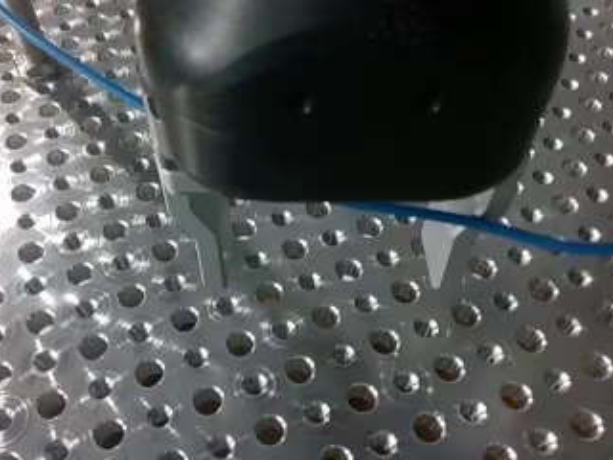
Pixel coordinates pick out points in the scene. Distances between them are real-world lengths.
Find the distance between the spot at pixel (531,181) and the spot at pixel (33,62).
20.8 centimetres
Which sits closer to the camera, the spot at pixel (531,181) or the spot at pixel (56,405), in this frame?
the spot at pixel (56,405)
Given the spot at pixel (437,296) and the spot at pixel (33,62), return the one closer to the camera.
the spot at pixel (437,296)
